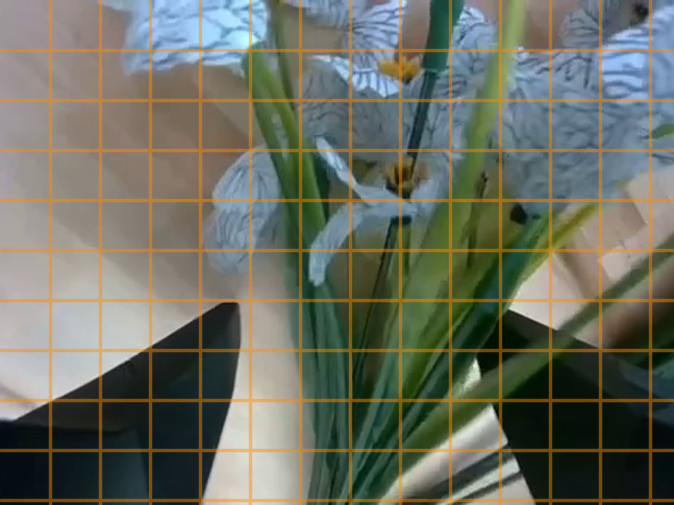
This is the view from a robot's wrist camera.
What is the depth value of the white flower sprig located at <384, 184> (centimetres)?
9.1 centimetres from the camera.
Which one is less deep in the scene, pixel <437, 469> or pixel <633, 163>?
Pretty sure it's pixel <633, 163>.
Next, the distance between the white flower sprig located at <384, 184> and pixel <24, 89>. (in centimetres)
About 8.2 centimetres.
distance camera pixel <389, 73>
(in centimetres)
Maybe 8.8 centimetres.
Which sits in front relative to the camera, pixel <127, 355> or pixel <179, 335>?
The closer one is pixel <179, 335>.
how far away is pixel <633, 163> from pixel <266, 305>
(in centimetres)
About 9.3 centimetres.
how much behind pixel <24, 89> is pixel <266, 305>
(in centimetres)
Close to 3.3 centimetres.
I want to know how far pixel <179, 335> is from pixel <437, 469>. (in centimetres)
Straight line: 12.0 centimetres.
